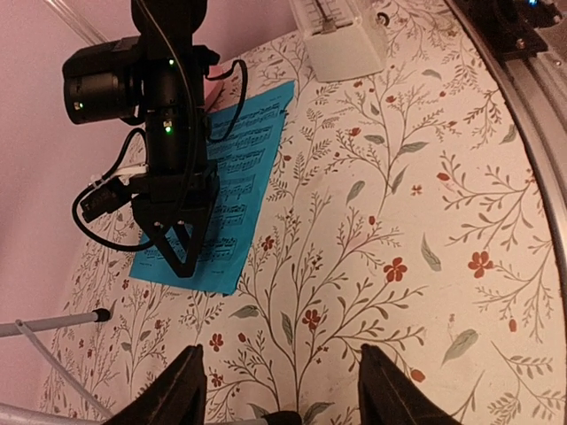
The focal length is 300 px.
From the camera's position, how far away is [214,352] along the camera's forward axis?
24.9cm

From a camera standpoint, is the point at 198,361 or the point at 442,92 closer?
the point at 198,361

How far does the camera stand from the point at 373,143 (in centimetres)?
27.8

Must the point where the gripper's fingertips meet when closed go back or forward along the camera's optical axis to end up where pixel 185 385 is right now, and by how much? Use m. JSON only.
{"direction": "back", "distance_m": 0.019}

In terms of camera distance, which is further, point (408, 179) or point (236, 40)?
point (236, 40)

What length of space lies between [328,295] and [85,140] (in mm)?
643

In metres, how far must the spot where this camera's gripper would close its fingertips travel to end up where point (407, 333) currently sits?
0.125

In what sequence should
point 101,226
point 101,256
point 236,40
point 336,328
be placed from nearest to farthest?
point 336,328, point 101,256, point 101,226, point 236,40

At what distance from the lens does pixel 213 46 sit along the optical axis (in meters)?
0.613

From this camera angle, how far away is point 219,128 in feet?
1.474

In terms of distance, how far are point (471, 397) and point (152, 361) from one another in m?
0.299

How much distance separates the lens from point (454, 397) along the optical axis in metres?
0.140

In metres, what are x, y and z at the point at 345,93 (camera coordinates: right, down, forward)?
(0.077, -0.137, 0.338)

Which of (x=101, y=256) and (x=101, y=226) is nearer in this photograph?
(x=101, y=256)

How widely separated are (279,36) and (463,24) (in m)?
0.386

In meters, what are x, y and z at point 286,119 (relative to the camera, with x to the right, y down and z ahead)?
(0.007, -0.113, 0.370)

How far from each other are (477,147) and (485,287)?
12.0cm

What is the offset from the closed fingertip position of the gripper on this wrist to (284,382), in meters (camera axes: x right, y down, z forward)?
(0.003, 0.081, 0.110)

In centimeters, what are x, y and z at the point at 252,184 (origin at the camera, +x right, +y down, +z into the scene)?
(-3.1, -2.7, 33.7)

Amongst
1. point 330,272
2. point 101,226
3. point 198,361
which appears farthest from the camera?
point 101,226

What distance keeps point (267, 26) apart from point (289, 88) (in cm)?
26.5

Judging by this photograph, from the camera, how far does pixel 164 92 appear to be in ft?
0.740

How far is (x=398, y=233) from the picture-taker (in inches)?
8.69

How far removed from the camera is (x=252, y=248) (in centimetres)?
28.9

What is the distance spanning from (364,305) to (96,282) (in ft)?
1.417

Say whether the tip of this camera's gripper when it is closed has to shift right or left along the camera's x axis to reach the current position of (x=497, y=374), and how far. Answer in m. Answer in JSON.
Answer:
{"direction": "right", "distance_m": 0.133}

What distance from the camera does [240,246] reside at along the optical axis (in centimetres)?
29.9
